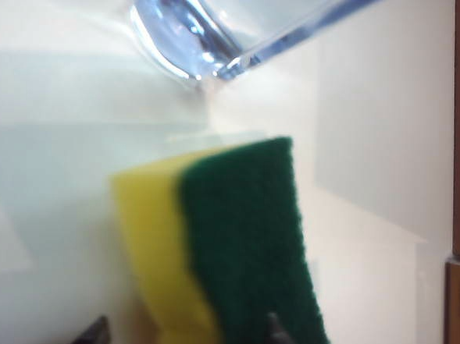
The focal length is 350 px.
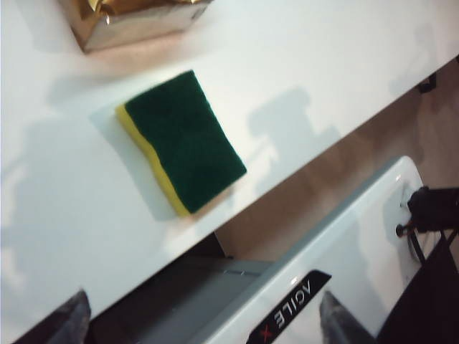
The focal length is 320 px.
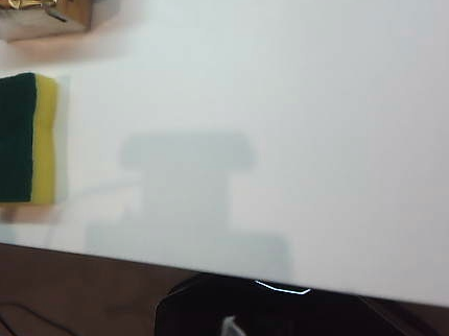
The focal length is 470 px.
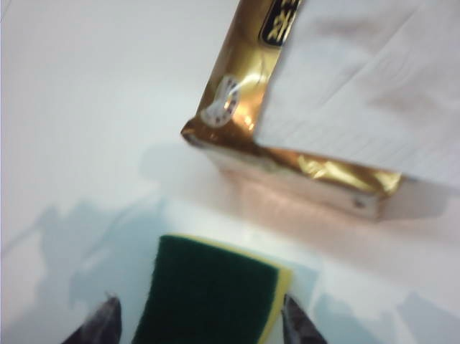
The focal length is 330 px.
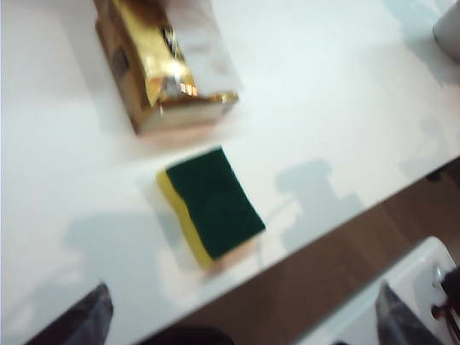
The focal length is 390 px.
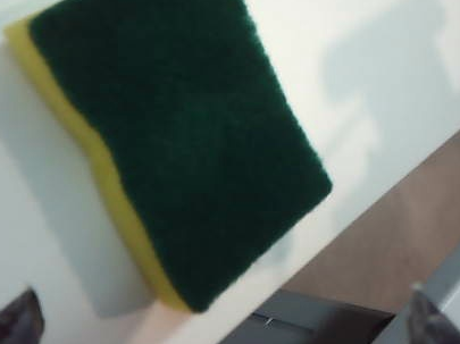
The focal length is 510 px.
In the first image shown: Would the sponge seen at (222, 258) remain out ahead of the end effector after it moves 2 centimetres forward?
yes
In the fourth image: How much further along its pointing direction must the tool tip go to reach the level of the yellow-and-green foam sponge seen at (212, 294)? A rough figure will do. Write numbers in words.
four centimetres
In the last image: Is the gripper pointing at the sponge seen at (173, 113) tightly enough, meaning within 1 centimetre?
no
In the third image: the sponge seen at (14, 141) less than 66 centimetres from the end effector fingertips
yes
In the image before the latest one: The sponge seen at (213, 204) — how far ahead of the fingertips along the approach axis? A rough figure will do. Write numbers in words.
twenty-four centimetres
